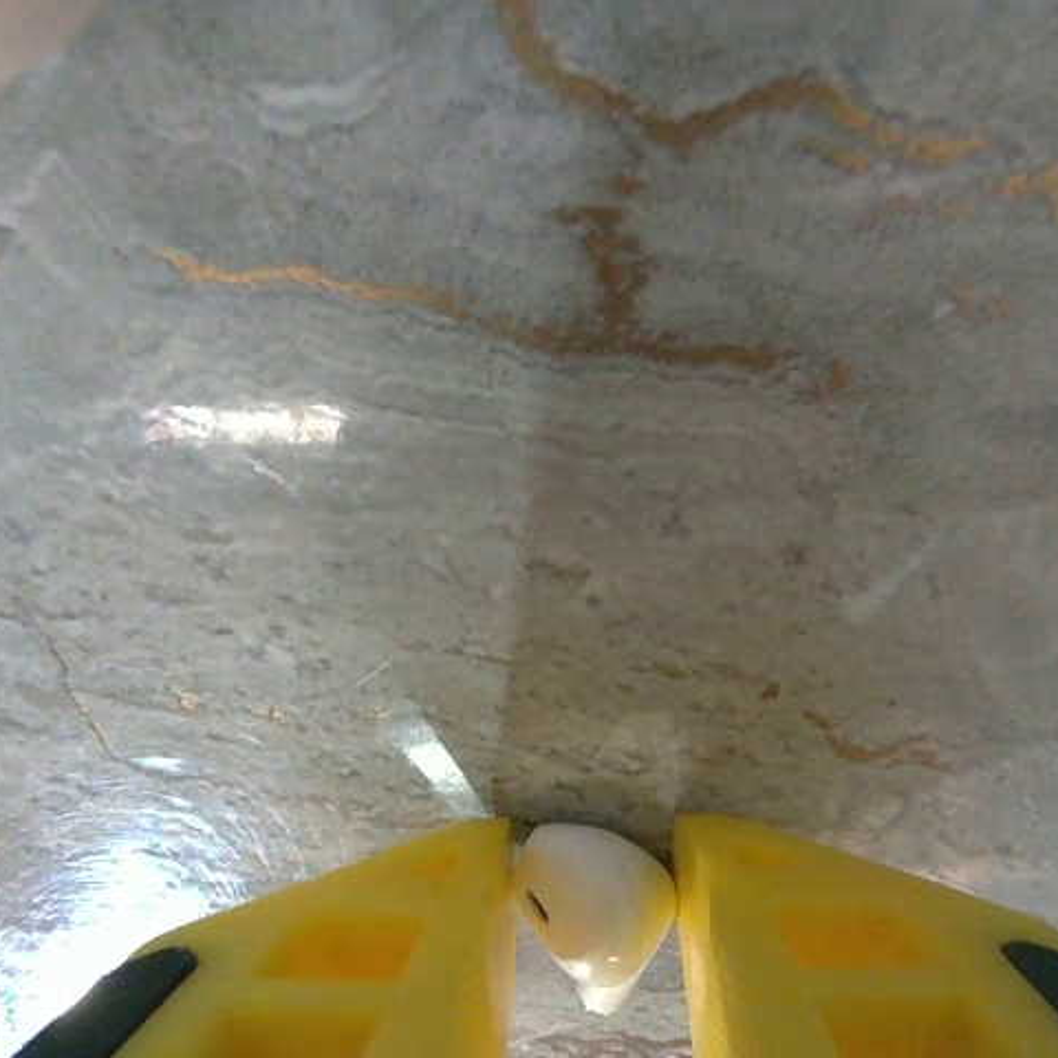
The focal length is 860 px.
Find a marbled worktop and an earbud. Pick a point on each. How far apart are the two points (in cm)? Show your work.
Marbled worktop: at (765, 441), depth ≈ 6.4 cm
Earbud: at (596, 900), depth ≈ 8.4 cm
Offset across the image ≈ 4.5 cm
Depth offset = 8.4 - 6.4 = 2.0 cm
Straight-line distance = sqrt(offset across the image^2 + depth offset^2) = sqrt(4.5^2 + 2.0^2) = 4.9 cm
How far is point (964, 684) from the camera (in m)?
0.08
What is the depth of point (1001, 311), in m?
0.06
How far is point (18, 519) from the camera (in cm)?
7.2
